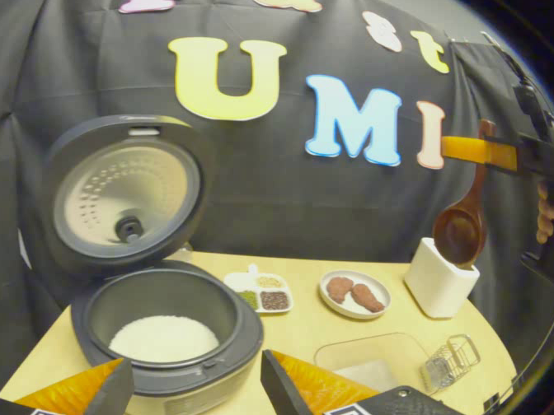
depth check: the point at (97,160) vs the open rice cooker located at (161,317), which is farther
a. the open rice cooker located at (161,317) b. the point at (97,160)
a. the open rice cooker located at (161,317)
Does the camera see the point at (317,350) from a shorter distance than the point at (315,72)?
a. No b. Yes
b. Yes
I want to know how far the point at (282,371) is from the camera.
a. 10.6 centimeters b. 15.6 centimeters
a. 10.6 centimeters
